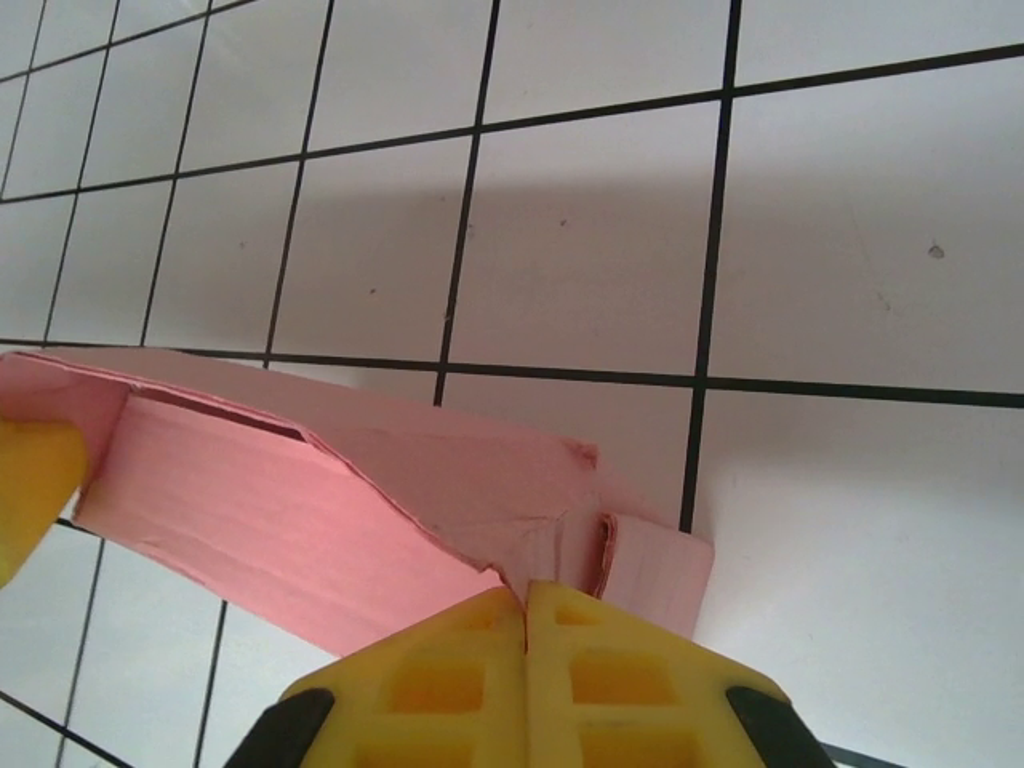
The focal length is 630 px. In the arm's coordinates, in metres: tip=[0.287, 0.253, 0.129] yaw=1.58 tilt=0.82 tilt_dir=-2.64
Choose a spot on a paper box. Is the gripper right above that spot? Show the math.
Paper box: at (287, 528)
Spot straight below the gripper: (686, 582)
Error right in the image ≈ -0.074 m
Error up in the image ≈ 0.017 m
Image right, in the arm's axes = (cos(yaw), sin(yaw)) = (cos(1.58), sin(1.58)) = (-0.009, 1.000)
Image up, in the arm's axes = (-sin(yaw), cos(yaw)) = (-1.000, -0.009)
Move = error right × image right + error up × image up = -0.074 × (-0.009, 1.000) + 0.017 × (-1.000, -0.009) = (-0.016, -0.074) m
Target = tip + move = (0.287, 0.253) + (-0.016, -0.074) = (0.271, 0.179) m
Distance to move = √((-0.016)² + (-0.074)²) = 0.076 m
Lined up (within 0.02 m)? 0.076 ≥ 0.02, so no
